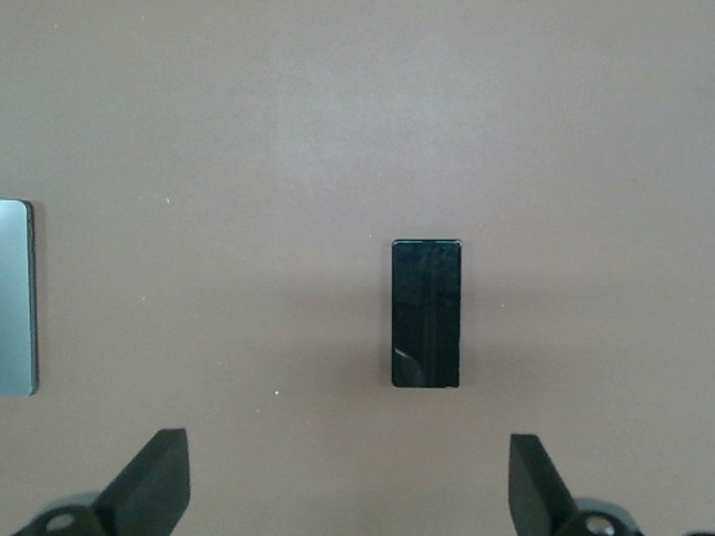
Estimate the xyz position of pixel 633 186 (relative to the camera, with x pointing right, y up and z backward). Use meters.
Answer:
(0.284, 0.083, -0.541)

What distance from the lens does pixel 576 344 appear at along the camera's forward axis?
22.40 inches

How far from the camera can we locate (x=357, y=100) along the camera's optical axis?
550mm

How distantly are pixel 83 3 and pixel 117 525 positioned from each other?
1.932ft

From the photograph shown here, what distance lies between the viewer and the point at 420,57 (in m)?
0.539

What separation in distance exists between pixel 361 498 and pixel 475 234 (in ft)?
1.037

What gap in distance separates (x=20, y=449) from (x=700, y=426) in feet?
2.447

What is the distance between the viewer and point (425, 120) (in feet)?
1.796

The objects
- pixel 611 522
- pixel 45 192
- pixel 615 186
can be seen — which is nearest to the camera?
pixel 611 522

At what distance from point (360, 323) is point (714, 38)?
0.462 metres

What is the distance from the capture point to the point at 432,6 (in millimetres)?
531

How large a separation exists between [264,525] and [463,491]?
225 mm

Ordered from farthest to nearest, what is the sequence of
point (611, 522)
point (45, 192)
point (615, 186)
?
point (45, 192)
point (615, 186)
point (611, 522)

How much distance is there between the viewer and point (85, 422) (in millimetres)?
620

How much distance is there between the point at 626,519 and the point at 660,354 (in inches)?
7.46

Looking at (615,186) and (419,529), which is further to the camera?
(419,529)

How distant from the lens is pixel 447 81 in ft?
1.772

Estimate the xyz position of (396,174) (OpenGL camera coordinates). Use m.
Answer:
(0.041, 0.097, -0.558)

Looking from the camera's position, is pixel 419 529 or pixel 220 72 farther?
pixel 419 529

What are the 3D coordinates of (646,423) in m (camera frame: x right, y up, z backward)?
(0.313, -0.169, -0.575)

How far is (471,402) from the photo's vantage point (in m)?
0.587

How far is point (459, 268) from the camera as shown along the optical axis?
56.0cm
